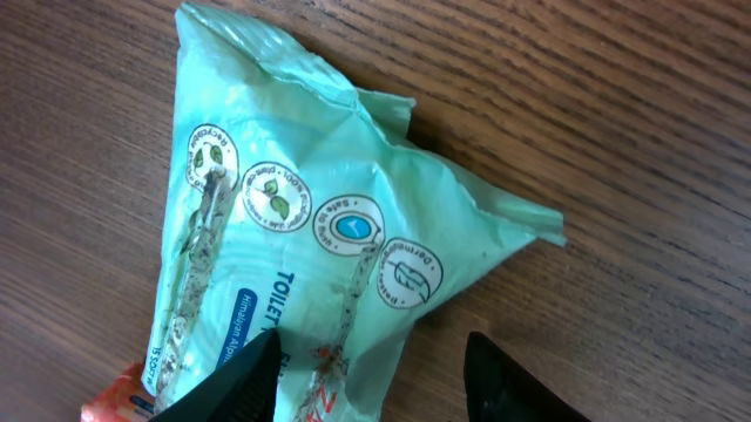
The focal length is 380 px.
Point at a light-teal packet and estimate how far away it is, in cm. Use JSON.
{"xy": [335, 229], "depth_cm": 7.9}
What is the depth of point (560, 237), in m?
0.087
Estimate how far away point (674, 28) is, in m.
0.070
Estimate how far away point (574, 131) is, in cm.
8.1
